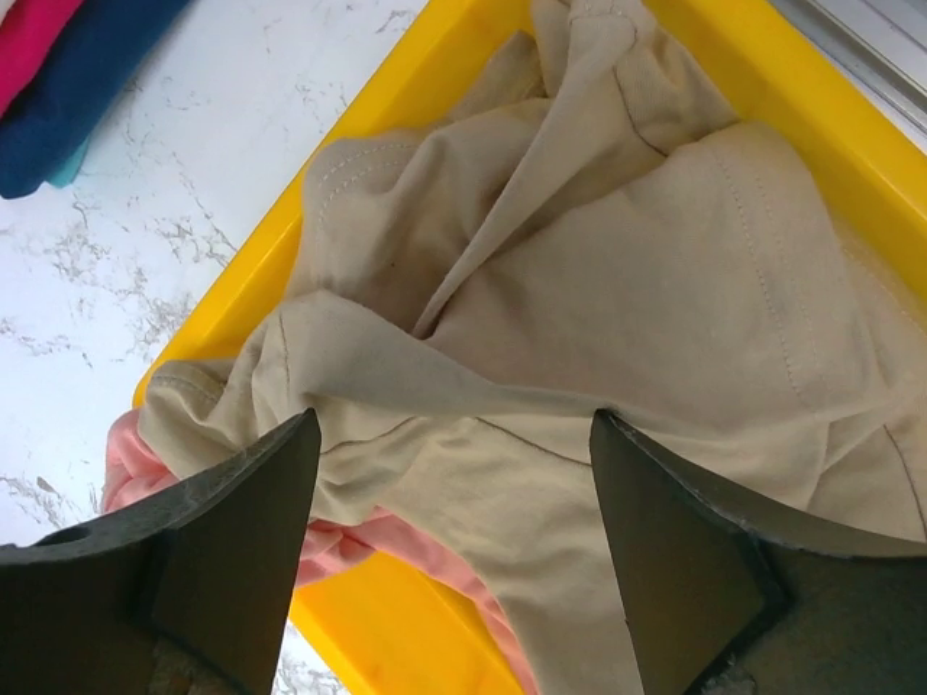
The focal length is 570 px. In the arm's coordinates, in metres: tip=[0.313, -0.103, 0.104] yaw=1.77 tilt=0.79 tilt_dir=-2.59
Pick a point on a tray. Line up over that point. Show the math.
Tray: at (377, 630)
Where the gripper would land: (470, 415)
Offset right in the picture ≈ -0.051 m
Offset up in the picture ≈ -0.102 m
Picture right, in the arm's axes = (cos(yaw), sin(yaw)) = (cos(1.77), sin(1.77)) = (-0.198, 0.980)
Picture up, in the arm's axes = (-sin(yaw), cos(yaw)) = (-0.980, -0.198)
Move = offset right × picture right + offset up × picture up = -0.051 × (-0.198, 0.980) + (-0.102) × (-0.980, -0.198) = (0.110, -0.030) m
Target = tip + move = (0.313, -0.103) + (0.110, -0.030) = (0.423, -0.133) m
Length of the move = √(0.110² + (-0.030)²) = 0.114 m
Lined up already (within 0.02 m)? 0.114 ≥ 0.02, so no
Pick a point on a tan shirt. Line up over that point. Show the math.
Tan shirt: at (623, 290)
Where the gripper would land: (470, 415)
Offset right in the picture ≈ 0.040 m
Offset up in the picture ≈ 0.035 m
Picture right, in the arm's axes = (cos(yaw), sin(yaw)) = (cos(1.77), sin(1.77)) = (-0.198, 0.980)
Picture up, in the arm's axes = (-sin(yaw), cos(yaw)) = (-0.980, -0.198)
Move = offset right × picture right + offset up × picture up = 0.040 × (-0.198, 0.980) + 0.035 × (-0.980, -0.198) = (-0.042, 0.032) m
Target = tip + move = (0.313, -0.103) + (-0.042, 0.032) = (0.271, -0.071) m
Length of the move = √((-0.042)² + 0.032²) = 0.053 m
Lined up already (within 0.02 m)? 0.053 ≥ 0.02, so no
